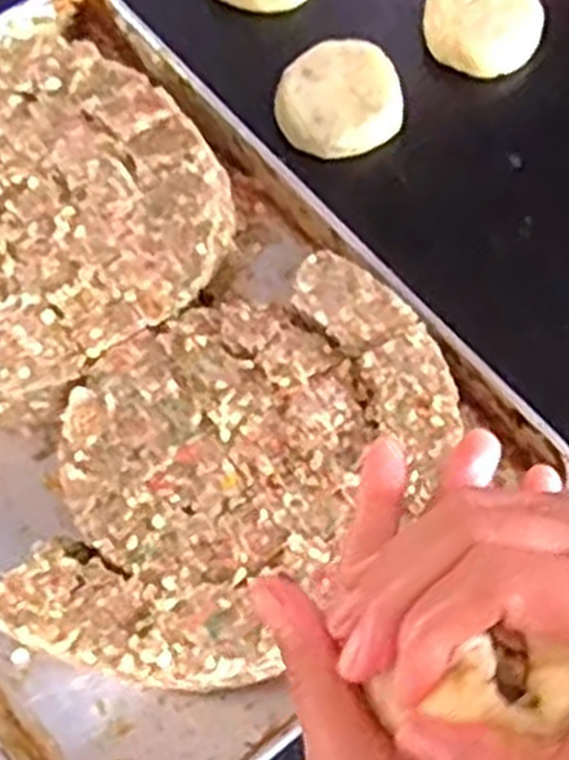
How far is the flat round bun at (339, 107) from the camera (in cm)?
80.7
